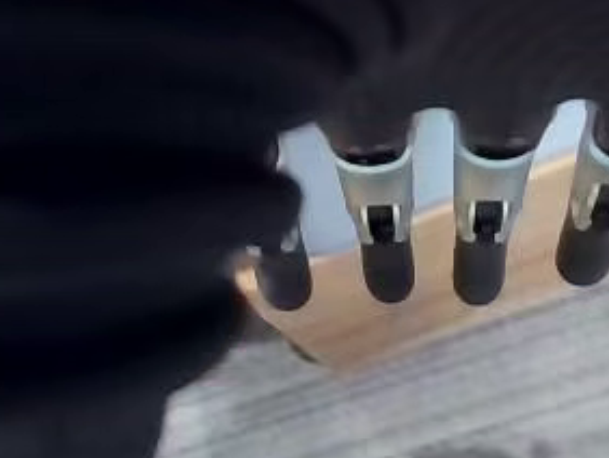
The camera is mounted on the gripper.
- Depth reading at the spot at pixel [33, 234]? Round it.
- 2 inches
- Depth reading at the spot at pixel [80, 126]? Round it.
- 2 inches
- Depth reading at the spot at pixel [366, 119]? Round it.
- 5 inches
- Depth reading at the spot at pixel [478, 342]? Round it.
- 24 inches
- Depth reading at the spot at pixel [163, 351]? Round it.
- 3 inches
